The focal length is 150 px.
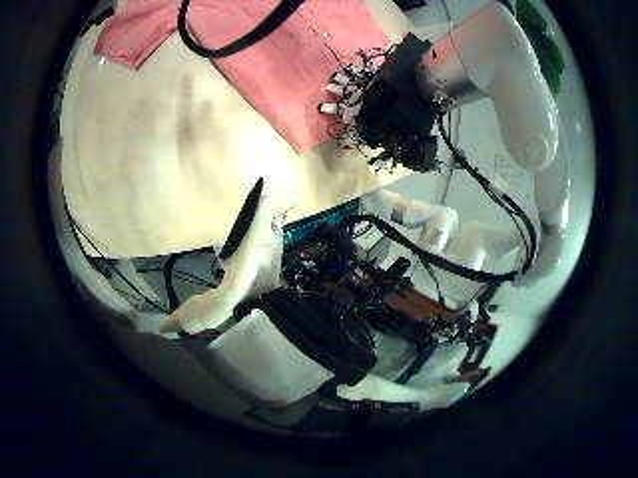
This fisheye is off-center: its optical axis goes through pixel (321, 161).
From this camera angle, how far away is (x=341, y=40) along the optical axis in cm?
27.9

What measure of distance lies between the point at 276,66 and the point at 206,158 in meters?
0.18

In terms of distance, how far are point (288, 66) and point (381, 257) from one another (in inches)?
68.15

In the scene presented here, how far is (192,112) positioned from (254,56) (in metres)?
0.12

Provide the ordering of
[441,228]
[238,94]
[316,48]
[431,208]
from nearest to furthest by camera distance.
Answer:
[238,94]
[316,48]
[441,228]
[431,208]

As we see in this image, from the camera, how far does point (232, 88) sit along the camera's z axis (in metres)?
0.19

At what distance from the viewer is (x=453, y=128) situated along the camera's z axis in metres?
0.84

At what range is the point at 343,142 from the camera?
35.5 cm

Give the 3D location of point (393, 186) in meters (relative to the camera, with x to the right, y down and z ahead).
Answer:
(0.656, 0.225, 1.280)

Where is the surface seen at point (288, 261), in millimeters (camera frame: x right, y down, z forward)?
(-100, 302, 395)

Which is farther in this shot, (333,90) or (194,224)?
(333,90)

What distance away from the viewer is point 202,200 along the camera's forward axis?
193 mm

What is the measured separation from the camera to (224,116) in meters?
0.19

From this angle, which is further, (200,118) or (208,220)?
(208,220)

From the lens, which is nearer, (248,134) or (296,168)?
(248,134)

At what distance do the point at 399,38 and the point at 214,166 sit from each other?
70.8 cm

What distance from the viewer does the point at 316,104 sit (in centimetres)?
29.7

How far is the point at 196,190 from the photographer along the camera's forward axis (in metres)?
0.18

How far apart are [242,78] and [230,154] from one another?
11.3cm

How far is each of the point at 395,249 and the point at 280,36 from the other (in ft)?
5.97

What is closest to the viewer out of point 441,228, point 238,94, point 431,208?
point 238,94

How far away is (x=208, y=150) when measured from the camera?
18.9 centimetres

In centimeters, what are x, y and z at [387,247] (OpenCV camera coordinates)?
(68.2, 89.1, 133.8)
